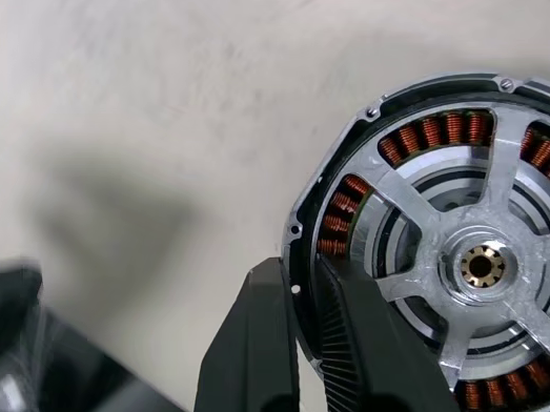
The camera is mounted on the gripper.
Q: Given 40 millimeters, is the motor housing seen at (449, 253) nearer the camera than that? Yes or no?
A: no
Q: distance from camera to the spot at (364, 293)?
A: Approximately 7 centimeters.
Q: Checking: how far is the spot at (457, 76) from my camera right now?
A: 10 centimeters, roughly.
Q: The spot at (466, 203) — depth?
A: Looks like 10 centimeters.
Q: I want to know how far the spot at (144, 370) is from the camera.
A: Roughly 17 centimeters.
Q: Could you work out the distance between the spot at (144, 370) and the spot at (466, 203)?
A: Around 14 centimeters.
